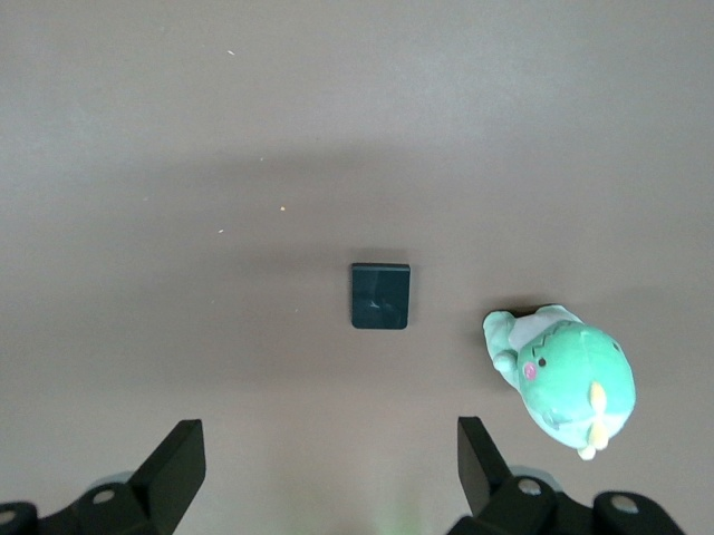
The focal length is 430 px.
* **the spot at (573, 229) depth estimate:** 0.514 metres
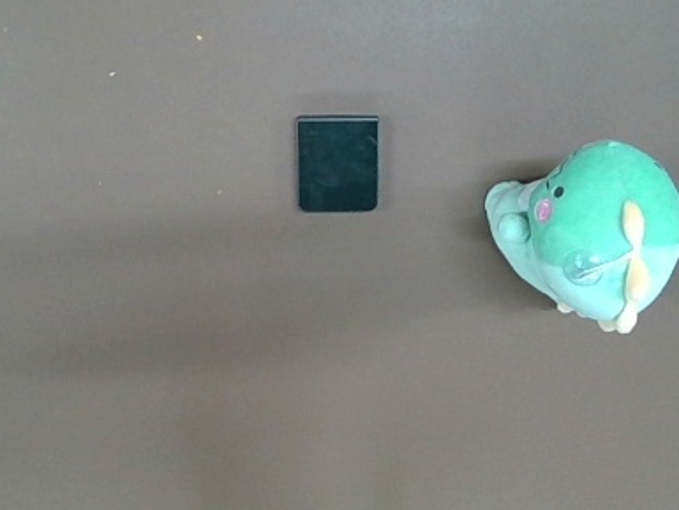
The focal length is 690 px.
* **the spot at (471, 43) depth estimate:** 0.599 metres
